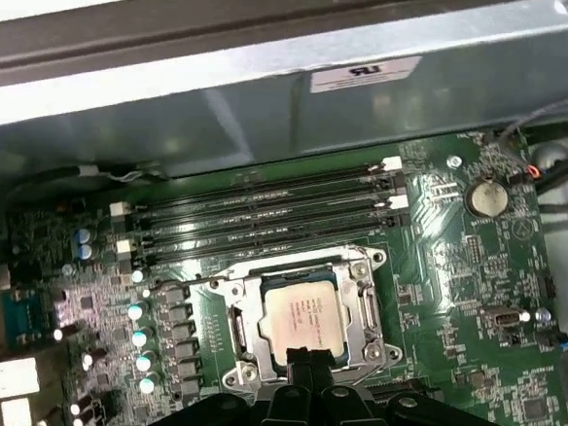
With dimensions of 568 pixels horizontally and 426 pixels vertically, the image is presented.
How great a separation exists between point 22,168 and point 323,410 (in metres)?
0.146

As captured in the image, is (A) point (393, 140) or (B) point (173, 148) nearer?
(B) point (173, 148)

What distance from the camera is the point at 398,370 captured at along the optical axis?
0.709 ft

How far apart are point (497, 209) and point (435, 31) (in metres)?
0.170

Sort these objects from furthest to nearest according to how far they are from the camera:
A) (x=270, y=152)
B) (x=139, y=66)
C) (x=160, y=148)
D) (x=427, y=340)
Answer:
(x=427, y=340) → (x=270, y=152) → (x=160, y=148) → (x=139, y=66)

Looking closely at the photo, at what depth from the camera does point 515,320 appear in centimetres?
20.4

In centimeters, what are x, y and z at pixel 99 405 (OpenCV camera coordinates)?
(-10.2, 10.6, 21.0)

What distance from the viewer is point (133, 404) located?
0.218m

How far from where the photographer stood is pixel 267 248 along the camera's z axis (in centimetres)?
21.8

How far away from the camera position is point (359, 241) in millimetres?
218

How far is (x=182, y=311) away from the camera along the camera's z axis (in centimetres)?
21.2

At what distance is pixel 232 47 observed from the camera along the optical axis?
72 mm

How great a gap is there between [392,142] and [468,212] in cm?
5.9

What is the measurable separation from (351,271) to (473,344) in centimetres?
8.2

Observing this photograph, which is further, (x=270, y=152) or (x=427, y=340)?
(x=427, y=340)

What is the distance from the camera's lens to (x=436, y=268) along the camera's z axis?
0.217m

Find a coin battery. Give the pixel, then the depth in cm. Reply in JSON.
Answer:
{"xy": [485, 195], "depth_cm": 21.2}

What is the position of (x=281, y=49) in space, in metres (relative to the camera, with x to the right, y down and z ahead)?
(0.000, -0.031, 0.072)

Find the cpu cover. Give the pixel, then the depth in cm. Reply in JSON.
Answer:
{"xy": [367, 306], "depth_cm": 21.1}
